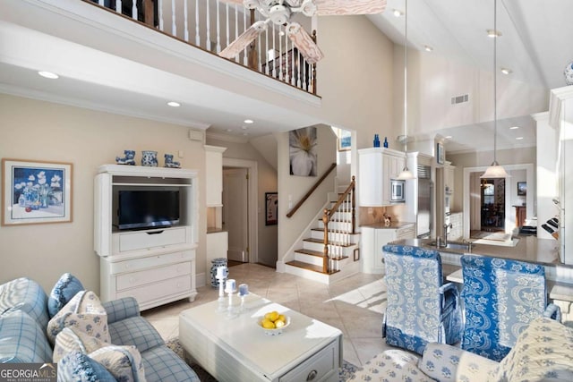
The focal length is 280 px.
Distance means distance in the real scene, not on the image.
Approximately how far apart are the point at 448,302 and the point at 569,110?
69.3 inches

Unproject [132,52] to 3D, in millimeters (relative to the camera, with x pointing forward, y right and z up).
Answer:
(2281, -1279, 1150)

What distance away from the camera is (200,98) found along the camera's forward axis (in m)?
3.16

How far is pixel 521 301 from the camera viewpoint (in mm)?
1883

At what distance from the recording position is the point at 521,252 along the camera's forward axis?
2773mm

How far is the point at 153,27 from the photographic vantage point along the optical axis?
2.42 metres

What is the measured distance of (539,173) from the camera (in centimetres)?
375

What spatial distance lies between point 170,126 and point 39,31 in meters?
2.16

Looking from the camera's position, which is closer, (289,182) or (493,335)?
(493,335)

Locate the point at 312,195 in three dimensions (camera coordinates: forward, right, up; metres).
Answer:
(5.72, 0.53, -0.09)

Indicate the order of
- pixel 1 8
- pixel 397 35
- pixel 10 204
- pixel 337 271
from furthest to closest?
pixel 397 35, pixel 337 271, pixel 10 204, pixel 1 8

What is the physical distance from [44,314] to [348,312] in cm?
289

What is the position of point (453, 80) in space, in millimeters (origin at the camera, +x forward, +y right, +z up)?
(5309, 3219, 2140)

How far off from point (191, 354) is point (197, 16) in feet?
10.4

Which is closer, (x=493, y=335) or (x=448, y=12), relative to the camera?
(x=493, y=335)

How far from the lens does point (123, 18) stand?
223 centimetres

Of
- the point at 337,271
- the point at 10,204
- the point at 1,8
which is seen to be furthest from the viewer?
the point at 337,271

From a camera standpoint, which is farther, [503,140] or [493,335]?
[503,140]

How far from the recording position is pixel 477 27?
3090mm

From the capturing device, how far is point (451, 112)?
533 centimetres

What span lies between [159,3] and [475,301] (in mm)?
3672

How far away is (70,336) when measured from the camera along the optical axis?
126cm

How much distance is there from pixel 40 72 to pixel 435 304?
3.93m
